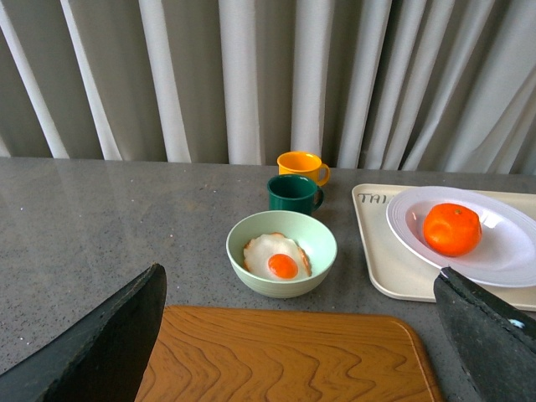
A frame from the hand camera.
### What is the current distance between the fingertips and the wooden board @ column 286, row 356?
about 24.5 cm

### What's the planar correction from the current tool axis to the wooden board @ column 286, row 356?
0.9 cm to the right, 21.1 cm down

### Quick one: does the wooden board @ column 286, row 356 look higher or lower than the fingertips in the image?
lower

